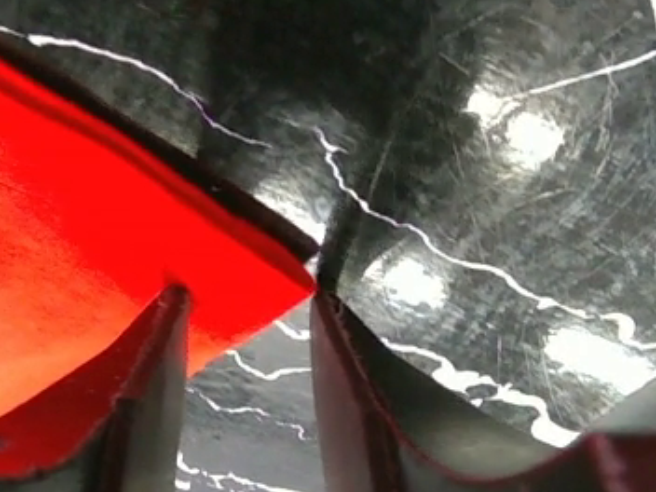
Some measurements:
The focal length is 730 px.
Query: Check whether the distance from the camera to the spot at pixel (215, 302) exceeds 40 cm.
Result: Nope.
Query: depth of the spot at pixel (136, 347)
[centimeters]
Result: Approximately 11.2 cm.
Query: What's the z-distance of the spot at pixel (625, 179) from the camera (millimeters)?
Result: Approximately 128 mm.
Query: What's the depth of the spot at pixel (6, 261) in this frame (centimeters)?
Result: Approximately 14.7 cm.
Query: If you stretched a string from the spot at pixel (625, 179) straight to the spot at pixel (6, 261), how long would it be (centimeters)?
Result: Approximately 11.9 cm.
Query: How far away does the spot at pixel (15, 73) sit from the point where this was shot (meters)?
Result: Approximately 0.121 m.
